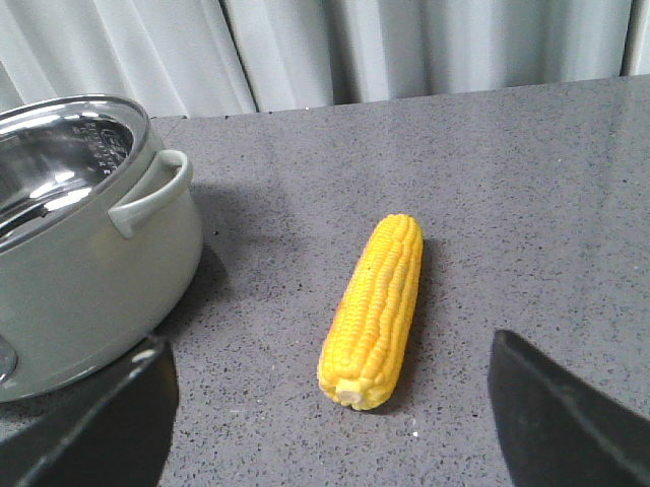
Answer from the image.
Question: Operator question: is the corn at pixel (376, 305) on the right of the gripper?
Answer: Yes

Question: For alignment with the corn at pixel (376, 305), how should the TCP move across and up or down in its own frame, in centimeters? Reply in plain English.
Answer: The alignment correction needed for the corn at pixel (376, 305) in gripper coordinates is 3.1 cm to the right and 8.1 cm down.

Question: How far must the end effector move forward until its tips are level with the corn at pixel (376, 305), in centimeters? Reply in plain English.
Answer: Counting only the direction the gripper points, the corn at pixel (376, 305) is ahead of the jaw tips by 17.6 cm.

